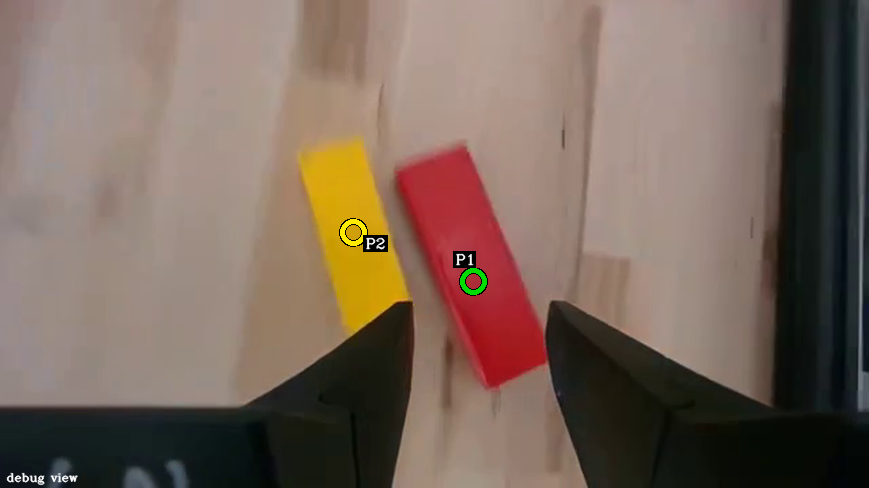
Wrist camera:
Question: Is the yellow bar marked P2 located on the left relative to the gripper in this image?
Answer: yep

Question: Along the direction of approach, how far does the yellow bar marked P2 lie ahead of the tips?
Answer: about 54 millimeters

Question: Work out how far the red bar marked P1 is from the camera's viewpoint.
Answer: about 163 millimeters

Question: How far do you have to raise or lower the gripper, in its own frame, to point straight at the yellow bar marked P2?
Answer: up by 5 millimeters

